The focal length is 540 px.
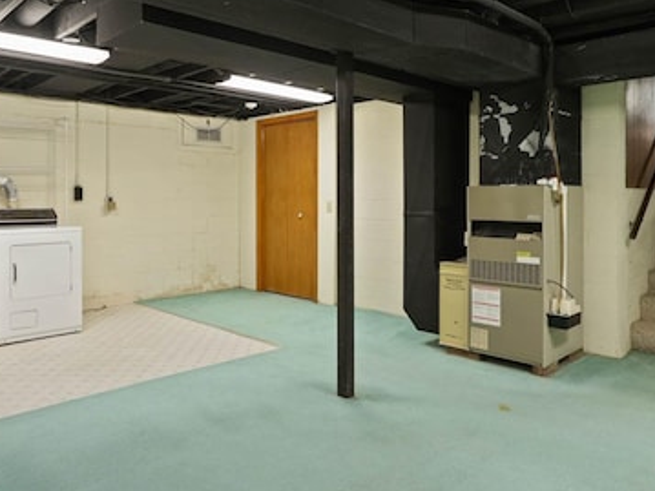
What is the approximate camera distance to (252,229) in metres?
7.33

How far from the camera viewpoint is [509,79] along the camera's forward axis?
4.12m

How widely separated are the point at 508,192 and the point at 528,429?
5.68ft

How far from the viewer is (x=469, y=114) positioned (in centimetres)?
490

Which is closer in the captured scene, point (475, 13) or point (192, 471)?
point (192, 471)

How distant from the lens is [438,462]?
107 inches

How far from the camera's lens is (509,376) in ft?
13.1

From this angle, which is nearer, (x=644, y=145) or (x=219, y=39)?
(x=219, y=39)

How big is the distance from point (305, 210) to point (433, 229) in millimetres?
2324

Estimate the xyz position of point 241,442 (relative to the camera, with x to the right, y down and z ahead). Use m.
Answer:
(-0.45, 0.99, 2.82)

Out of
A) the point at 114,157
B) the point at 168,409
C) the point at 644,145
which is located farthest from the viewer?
the point at 114,157

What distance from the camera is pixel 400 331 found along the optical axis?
522cm

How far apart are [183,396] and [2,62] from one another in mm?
3066

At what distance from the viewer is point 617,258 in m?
4.49

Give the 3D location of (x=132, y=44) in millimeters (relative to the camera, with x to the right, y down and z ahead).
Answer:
(-1111, -1142, 2890)

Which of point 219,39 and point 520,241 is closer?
point 219,39

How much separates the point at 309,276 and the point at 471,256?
8.93 feet

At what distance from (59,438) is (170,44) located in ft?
7.23

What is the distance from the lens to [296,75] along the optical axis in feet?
12.6

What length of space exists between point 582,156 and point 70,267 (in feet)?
14.8

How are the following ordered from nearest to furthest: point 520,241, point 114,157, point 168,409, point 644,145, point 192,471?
point 192,471, point 168,409, point 520,241, point 644,145, point 114,157

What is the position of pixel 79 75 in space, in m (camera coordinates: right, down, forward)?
(-2.20, -1.51, 4.48)

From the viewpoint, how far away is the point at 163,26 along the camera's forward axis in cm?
264
